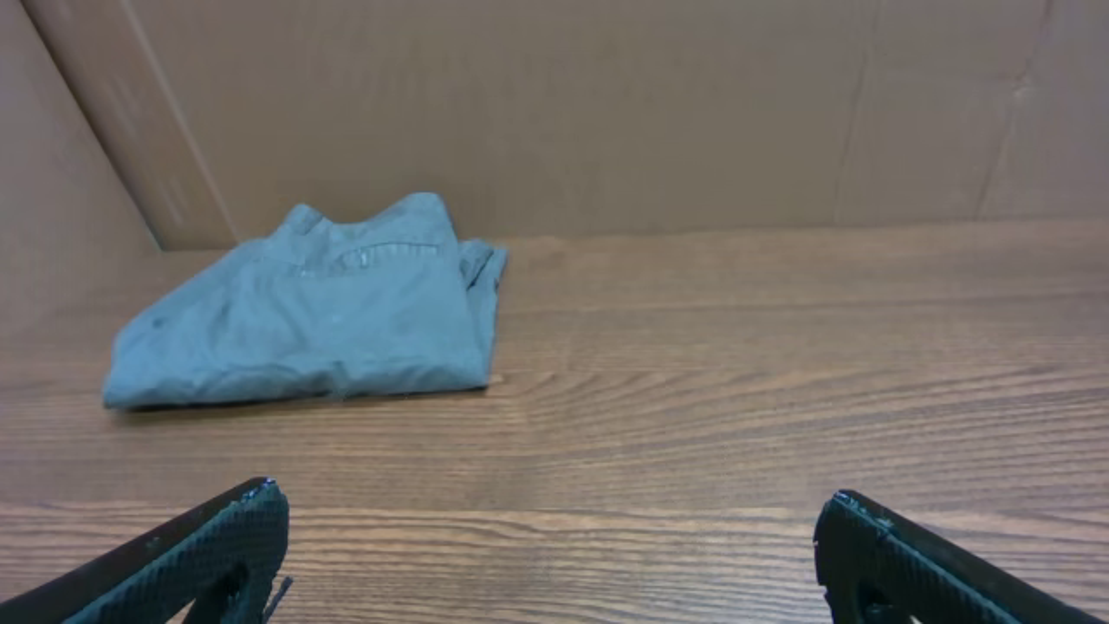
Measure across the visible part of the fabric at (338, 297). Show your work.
True span ≈ 27.6 cm
Opposite edges: (151, 307), (496, 289)
Span in pixels = √((496 - 151)² + (307 - 289)²) = 345 px
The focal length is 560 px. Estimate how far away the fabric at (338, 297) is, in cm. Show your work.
Distance from the camera = focal length · true span / span in pixels = 560 · 27.6 / 345 = 44.8 cm
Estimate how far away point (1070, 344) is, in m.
0.389
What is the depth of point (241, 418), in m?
0.385
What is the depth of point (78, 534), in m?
0.309
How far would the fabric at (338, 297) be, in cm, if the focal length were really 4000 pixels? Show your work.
Distance from the camera = focal length · true span / span in pixels = 4000 · 27.6 / 345 = 320.0 cm
